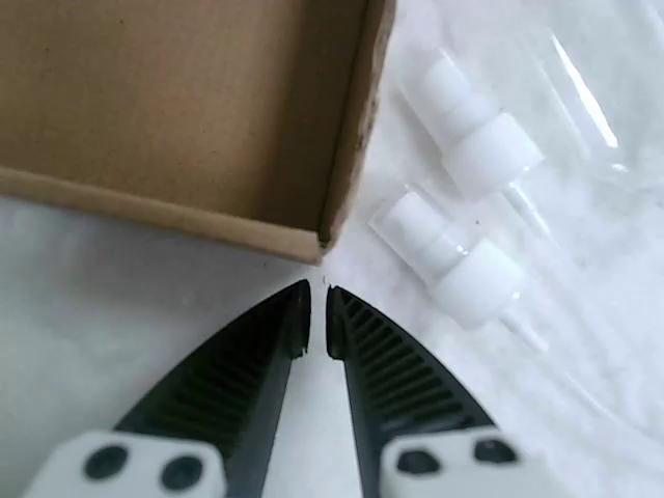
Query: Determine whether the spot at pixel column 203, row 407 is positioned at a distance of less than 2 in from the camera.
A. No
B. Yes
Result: A
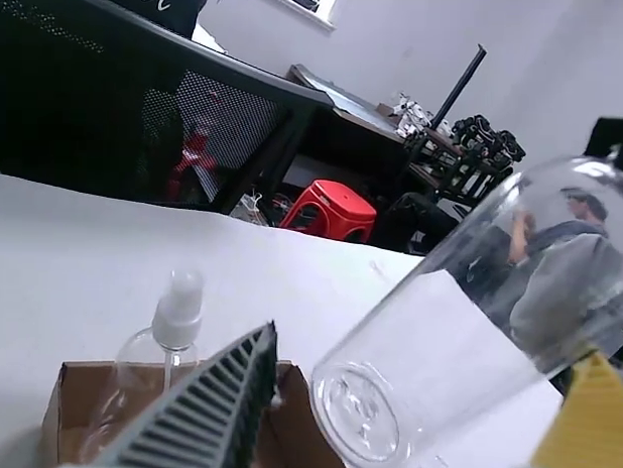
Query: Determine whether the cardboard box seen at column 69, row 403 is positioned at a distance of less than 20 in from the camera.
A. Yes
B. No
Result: A
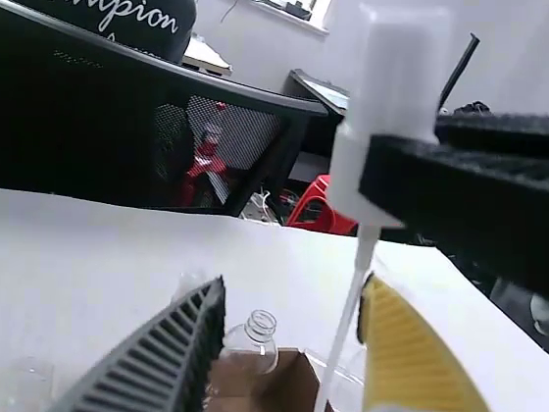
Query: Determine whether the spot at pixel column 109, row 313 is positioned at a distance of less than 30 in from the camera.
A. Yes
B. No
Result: A
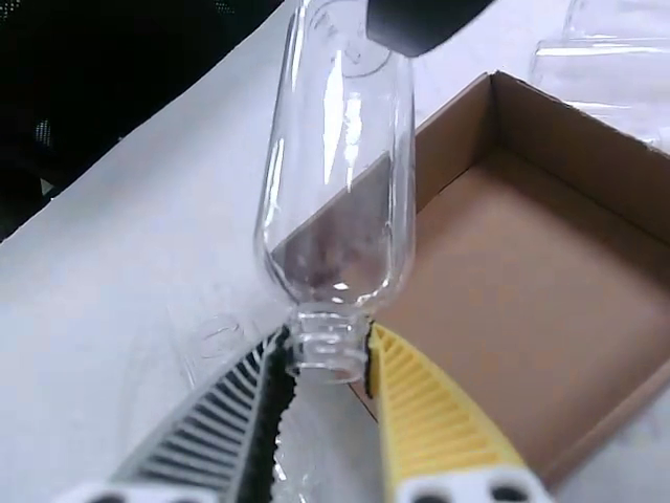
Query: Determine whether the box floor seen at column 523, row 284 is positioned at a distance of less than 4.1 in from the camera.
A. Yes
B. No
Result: B
